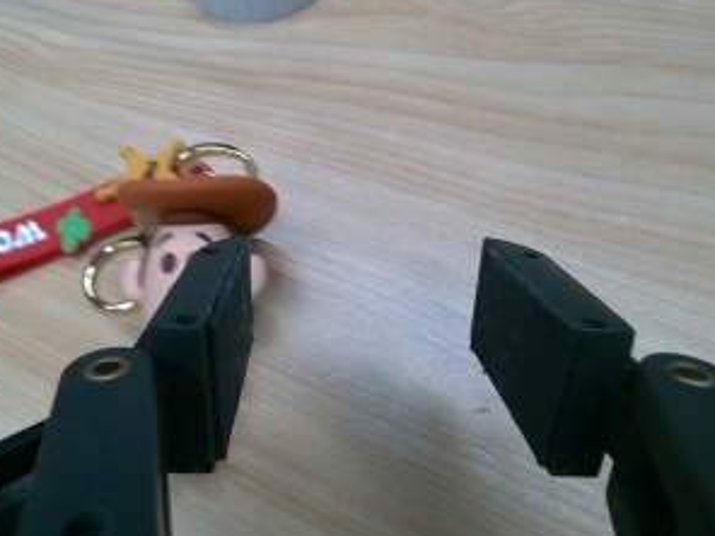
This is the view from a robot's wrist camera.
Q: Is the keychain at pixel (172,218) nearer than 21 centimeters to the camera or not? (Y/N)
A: Y.
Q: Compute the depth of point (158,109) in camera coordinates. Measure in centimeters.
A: Looking through the camera, point (158,109) is about 18.0 centimeters away.
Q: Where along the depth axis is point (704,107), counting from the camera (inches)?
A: Seen from the camera, point (704,107) lies at a depth of 6.9 inches.
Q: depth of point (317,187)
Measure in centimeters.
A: Point (317,187) has a depth from the camera of 16.1 centimeters.
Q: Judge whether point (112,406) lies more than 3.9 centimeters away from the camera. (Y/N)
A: Y.
